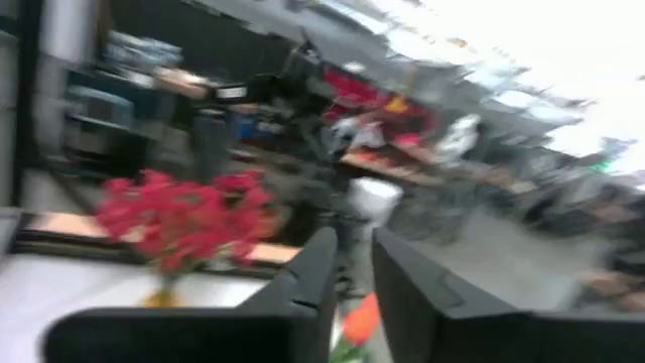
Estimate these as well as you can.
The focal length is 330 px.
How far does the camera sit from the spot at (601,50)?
The spot at (601,50) sits about 395.6 cm away.
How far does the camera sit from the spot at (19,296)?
The spot at (19,296) sits about 57.3 cm away.
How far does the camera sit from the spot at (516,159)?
The spot at (516,159) sits about 513.5 cm away.
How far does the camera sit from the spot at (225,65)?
The spot at (225,65) sits about 420.7 cm away.
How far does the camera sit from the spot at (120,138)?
The spot at (120,138) sits about 257.1 cm away.
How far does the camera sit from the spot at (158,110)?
The spot at (158,110) sits about 252.0 cm away.
